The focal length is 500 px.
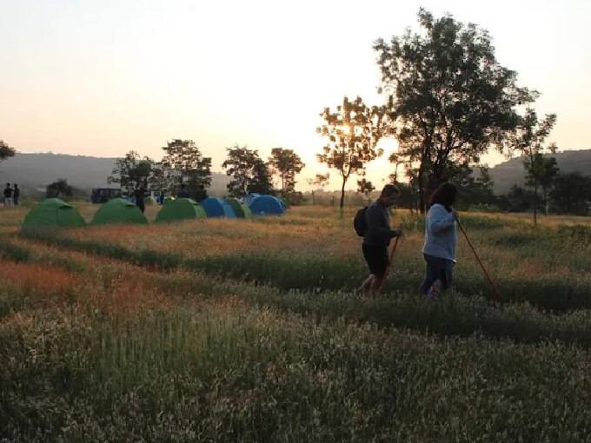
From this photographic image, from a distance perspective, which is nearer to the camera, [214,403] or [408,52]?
[214,403]

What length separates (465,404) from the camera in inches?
133

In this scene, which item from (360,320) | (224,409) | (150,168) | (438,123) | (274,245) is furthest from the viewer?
(150,168)

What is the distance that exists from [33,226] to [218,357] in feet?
57.7

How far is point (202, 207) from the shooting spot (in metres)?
27.4

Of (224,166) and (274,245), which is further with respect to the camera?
(224,166)

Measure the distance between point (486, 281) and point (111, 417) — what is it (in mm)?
7614

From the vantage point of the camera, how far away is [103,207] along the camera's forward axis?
891 inches

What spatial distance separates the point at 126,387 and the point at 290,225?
20.4m

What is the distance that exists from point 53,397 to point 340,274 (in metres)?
6.98

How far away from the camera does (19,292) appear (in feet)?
22.4

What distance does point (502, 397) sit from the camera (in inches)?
137

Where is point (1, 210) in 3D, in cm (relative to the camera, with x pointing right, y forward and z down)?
(-1853, 3170, -68)

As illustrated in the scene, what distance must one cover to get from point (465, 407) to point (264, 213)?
33.5 meters

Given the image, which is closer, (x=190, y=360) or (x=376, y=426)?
(x=376, y=426)

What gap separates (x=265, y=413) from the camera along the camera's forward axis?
128 inches

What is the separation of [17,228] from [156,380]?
57.8 ft

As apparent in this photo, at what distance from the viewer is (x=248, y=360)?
399 centimetres

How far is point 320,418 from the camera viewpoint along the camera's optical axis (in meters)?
3.19

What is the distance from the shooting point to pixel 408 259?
11.3 meters

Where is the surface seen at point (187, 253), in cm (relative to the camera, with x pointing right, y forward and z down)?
(-267, 1241, 78)

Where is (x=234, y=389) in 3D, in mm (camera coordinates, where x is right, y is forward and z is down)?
(-427, 3506, 1171)

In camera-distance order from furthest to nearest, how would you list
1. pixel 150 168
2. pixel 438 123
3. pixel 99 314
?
pixel 150 168 → pixel 438 123 → pixel 99 314
